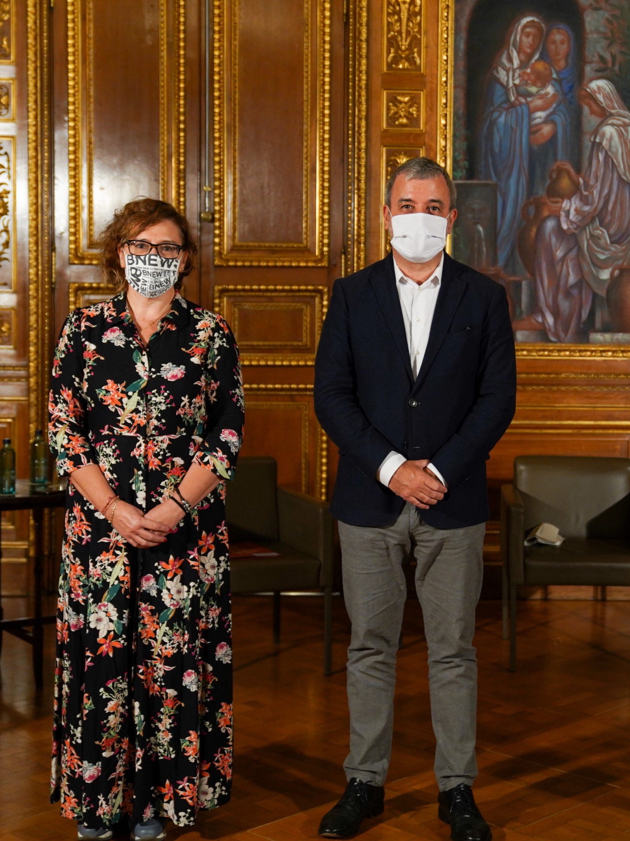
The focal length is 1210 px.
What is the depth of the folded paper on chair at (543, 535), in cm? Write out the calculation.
Edge pixels: (525, 538), (563, 539)
Actual span ~ 17.1 cm
Apparent span = sqrt((563 - 525)**2 + (539 - 538)**2) = 38 px
Depth = focal length * actual span / apparent span = 1210 * 17.1 / 38 = 544.5 cm
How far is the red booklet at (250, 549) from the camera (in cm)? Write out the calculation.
Edge pixels: (228, 555), (278, 553)
Actual span ~ 21.3 cm
Apparent span = sqrt((278 - 228)**2 + (555 - 553)**2) = 50 px
Depth = focal length * actual span / apparent span = 1210 * 21.3 / 50 = 515.5 cm
